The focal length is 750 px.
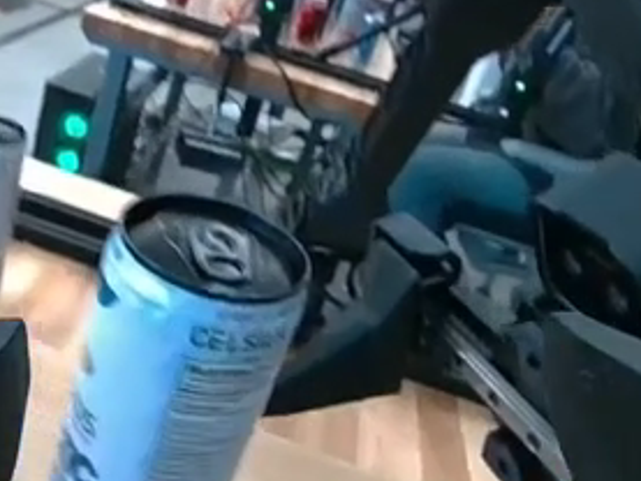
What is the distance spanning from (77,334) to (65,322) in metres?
0.02

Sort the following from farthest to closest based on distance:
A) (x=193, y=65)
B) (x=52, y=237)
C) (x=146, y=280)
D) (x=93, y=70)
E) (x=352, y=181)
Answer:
(x=93, y=70)
(x=193, y=65)
(x=52, y=237)
(x=352, y=181)
(x=146, y=280)

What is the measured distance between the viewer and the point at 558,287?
10.57 inches

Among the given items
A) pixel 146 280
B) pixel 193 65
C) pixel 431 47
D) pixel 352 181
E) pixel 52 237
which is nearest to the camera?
pixel 146 280

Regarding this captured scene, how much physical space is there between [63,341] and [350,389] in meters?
0.40

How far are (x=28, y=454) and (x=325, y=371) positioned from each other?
0.14 metres

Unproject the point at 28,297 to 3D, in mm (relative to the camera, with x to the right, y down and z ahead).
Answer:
(-265, 52, 651)

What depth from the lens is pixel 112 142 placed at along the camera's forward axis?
1961 millimetres

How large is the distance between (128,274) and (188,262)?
1.6 cm

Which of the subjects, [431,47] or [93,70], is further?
[93,70]

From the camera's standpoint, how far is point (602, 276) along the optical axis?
240 mm

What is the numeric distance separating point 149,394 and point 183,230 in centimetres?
4.5

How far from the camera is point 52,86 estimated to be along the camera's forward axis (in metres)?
2.17

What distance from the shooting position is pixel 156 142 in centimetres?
278.1

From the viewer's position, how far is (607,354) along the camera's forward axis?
95mm

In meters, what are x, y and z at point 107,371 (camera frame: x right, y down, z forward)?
(-0.058, 0.035, 0.197)

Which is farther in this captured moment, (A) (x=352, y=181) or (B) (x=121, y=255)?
(A) (x=352, y=181)

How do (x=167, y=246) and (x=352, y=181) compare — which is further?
(x=352, y=181)

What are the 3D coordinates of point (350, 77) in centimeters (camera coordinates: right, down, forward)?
(6.5, -39.0, 181.1)

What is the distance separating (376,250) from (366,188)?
34.4 centimetres

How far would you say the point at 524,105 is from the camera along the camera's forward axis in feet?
6.42

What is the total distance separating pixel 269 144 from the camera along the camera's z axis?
3.01m

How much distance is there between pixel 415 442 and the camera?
0.67 metres
